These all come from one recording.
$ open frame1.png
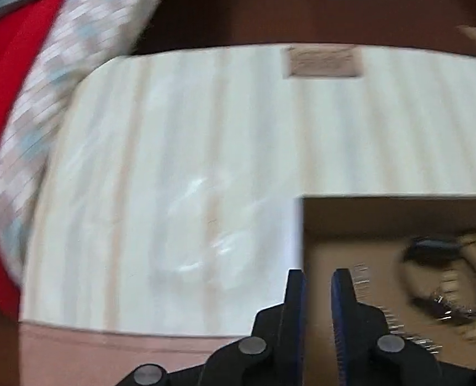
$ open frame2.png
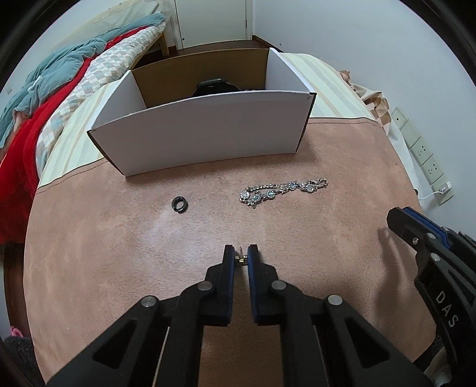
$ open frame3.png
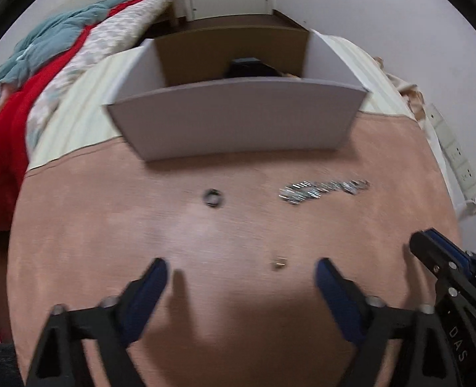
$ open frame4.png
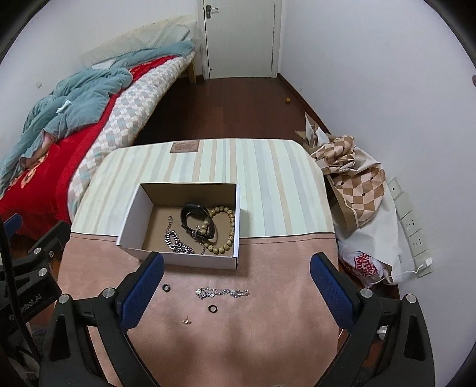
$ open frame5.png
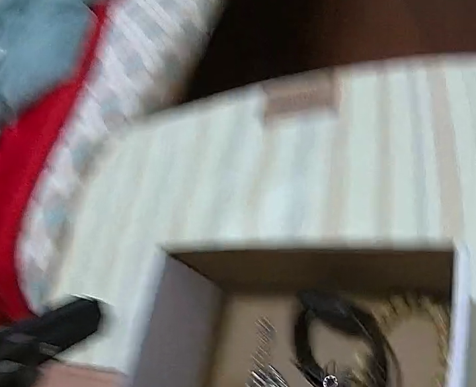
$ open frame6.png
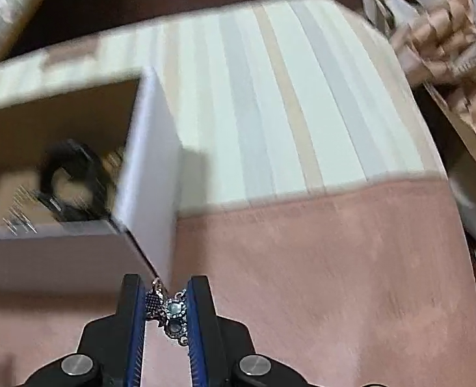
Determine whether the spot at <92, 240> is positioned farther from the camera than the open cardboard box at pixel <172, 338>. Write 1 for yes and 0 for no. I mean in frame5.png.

1

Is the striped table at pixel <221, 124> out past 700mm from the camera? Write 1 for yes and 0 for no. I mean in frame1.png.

0

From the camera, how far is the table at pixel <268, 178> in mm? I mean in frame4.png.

390

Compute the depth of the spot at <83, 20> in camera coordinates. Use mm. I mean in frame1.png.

391

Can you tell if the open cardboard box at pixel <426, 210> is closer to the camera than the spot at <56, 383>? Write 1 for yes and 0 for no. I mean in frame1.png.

1

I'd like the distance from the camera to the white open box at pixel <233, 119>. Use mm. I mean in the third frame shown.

135

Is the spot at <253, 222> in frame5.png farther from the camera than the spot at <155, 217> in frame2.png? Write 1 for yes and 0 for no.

1

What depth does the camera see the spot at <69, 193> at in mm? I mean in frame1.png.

295

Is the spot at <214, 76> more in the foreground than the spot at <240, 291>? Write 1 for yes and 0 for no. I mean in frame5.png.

0

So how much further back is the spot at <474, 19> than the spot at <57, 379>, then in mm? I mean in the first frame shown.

752

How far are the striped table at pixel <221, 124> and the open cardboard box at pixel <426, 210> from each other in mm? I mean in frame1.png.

188

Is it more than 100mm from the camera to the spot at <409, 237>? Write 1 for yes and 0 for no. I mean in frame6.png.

1

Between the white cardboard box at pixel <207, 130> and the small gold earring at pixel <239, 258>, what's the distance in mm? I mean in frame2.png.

101

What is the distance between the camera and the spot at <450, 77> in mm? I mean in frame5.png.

301

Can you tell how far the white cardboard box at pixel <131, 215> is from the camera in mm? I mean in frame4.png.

269

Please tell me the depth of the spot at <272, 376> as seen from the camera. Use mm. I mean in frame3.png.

94

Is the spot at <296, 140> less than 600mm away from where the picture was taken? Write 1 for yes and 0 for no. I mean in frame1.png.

1

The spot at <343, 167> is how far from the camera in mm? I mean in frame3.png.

163

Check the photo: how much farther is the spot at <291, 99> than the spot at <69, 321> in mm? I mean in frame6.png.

94

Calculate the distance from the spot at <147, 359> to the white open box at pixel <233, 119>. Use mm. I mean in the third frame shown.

184

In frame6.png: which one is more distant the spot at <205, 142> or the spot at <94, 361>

spot at <205, 142>

